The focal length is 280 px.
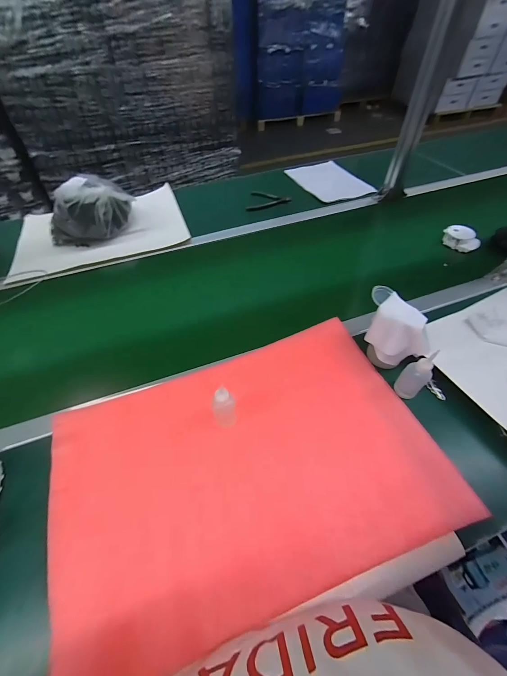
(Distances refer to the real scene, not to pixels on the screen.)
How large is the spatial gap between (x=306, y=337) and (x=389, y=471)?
0.258 m

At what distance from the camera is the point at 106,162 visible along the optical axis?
1.735 m

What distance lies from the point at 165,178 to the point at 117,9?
0.732m

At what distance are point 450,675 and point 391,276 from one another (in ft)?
2.467

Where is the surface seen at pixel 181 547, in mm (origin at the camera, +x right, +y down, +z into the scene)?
(-89, 259, 349)

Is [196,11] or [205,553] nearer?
[205,553]

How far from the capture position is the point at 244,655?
0.239 meters

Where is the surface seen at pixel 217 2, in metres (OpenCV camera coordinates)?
(-0.173, -1.603, 1.347)

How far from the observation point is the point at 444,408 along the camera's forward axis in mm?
473

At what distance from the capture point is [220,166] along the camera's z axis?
1927 mm

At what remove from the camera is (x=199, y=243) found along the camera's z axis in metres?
0.821

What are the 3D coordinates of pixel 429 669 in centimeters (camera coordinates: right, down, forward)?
(12.3, 23.1, 19.6)

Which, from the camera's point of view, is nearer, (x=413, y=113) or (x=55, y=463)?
(x=55, y=463)

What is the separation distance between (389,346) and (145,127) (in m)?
1.929

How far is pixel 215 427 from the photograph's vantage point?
447 millimetres

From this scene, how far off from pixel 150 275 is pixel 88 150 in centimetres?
130.7

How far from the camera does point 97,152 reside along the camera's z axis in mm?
1699

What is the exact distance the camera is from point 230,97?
169.1cm

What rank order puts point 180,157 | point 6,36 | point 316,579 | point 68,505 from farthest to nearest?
point 180,157 > point 6,36 > point 68,505 > point 316,579

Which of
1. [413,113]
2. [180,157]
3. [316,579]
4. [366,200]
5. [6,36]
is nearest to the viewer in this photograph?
[316,579]

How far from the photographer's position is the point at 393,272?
79.0 cm

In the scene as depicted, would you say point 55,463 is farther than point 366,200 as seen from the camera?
No

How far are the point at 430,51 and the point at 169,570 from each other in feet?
3.601
